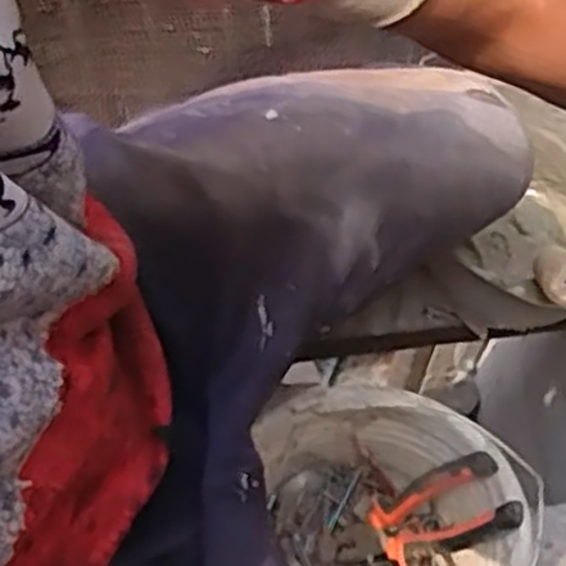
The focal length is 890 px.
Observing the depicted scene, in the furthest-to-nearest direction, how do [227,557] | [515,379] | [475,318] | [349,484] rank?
[515,379], [475,318], [349,484], [227,557]

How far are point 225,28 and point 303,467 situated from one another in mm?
483

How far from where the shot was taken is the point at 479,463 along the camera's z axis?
0.69 m

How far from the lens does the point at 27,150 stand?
316mm

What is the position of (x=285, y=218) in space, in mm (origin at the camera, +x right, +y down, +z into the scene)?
(2, -42, 574)

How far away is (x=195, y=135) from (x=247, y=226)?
0.07 m

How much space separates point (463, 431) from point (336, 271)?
19.7 centimetres

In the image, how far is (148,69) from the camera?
3.285ft

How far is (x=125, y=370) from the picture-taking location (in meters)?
0.55

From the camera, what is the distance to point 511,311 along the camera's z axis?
2.870 ft

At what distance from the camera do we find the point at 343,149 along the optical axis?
579 millimetres

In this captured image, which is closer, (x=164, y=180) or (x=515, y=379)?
(x=164, y=180)

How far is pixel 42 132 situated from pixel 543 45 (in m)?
0.17

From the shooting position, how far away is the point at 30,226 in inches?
12.15

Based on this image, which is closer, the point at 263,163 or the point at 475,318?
the point at 263,163

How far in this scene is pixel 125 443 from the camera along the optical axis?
21.38 inches

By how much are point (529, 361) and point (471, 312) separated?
791 millimetres

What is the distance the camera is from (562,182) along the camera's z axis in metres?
0.92

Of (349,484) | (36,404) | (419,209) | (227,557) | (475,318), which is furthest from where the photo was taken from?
(475,318)

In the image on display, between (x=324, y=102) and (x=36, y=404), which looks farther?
(x=324, y=102)

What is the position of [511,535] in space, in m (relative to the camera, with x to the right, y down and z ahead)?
(0.174, 0.191, 0.684)

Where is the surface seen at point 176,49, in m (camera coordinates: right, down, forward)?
(-0.119, -0.262, 0.987)

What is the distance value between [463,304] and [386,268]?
283 mm
